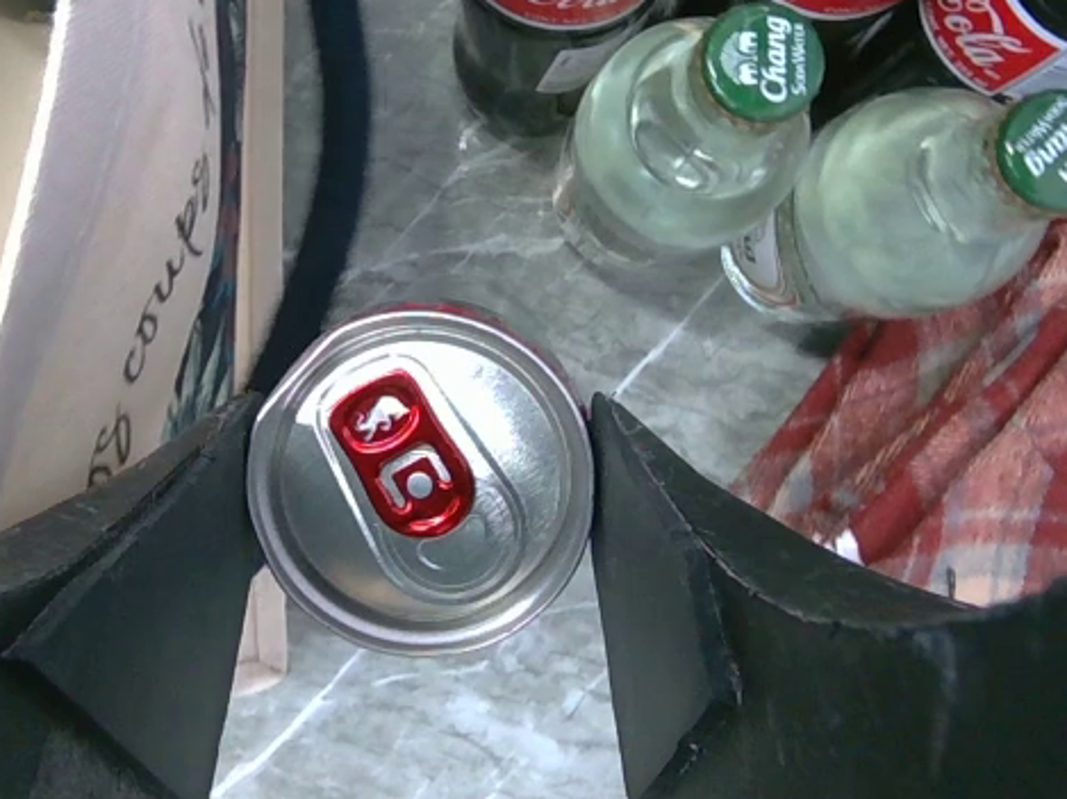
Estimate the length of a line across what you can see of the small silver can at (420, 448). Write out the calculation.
True size ≈ 5.2 cm
Edges: (420, 306), (420, 654)
Size in pixels = 654 - 306 = 348 px
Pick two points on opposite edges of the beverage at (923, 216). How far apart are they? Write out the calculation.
True size ≈ 6.2 cm
Edges: (923, 89), (923, 315)
Size in pixels = 315 - 89 = 226 px
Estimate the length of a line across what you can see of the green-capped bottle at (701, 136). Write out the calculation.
True size ≈ 6.2 cm
Edges: (578, 112), (804, 157)
Size in pixels = √((804 - 578)² + (157 - 112)²) = 230 px
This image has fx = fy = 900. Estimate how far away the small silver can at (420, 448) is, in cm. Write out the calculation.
Depth = focal length × true size / size in pixels = 900 × 5.2 / 348 = 13.4 cm
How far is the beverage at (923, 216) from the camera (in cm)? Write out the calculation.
Depth = focal length × true size / size in pixels = 900 × 6.2 / 226 = 24.7 cm
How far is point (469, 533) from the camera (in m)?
0.131
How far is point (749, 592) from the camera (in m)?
0.070
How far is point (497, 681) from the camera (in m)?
0.350
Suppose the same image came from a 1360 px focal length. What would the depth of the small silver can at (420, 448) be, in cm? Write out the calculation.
Depth = focal length × true size / size in pixels = 1360 × 5.2 / 348 = 20.3 cm
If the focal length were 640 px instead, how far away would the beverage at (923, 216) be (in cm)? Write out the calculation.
Depth = focal length × true size / size in pixels = 640 × 6.2 / 226 = 17.6 cm
